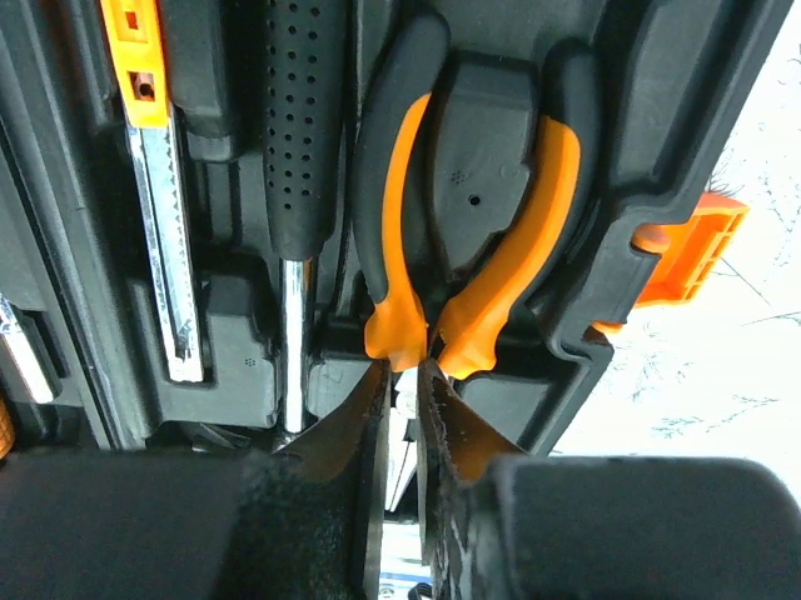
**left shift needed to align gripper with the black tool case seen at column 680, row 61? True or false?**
false

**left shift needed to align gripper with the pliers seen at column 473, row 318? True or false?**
false

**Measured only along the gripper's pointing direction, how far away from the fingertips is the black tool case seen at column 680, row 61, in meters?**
approximately 0.023 meters

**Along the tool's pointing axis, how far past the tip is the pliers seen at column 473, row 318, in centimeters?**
approximately 0.9 centimeters

